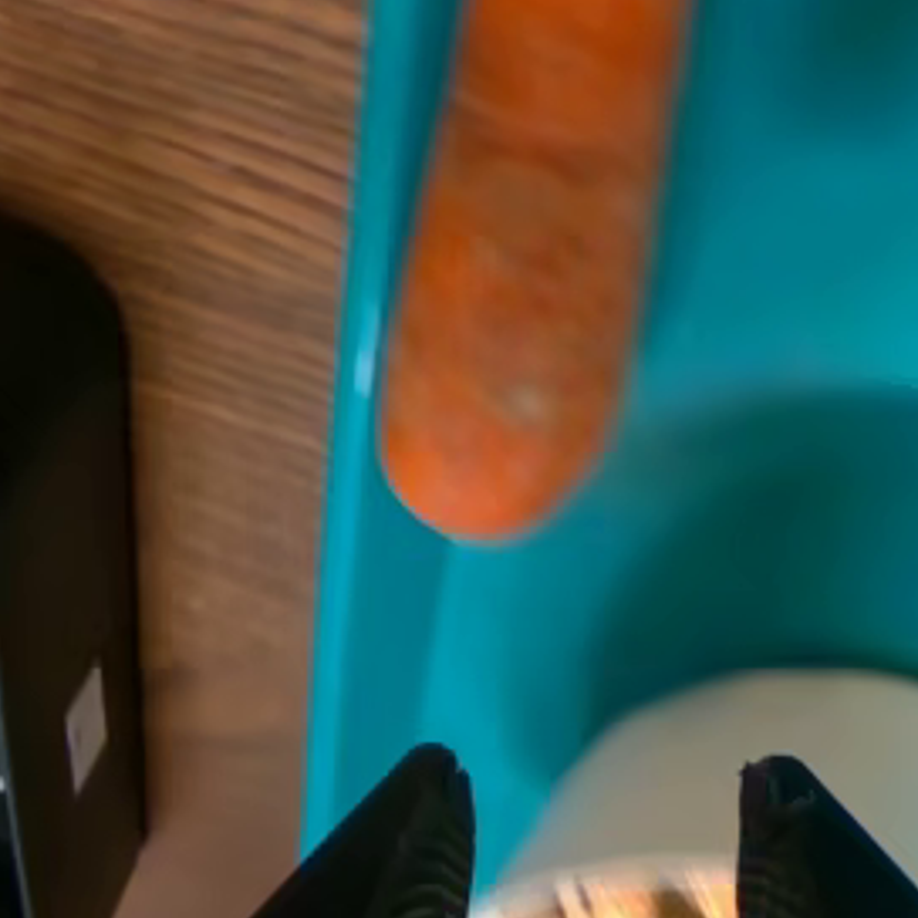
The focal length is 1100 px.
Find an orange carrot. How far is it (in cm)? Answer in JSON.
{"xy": [538, 177], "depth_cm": 11.0}
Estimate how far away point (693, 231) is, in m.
0.134
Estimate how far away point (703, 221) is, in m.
0.133
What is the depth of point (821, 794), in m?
0.083
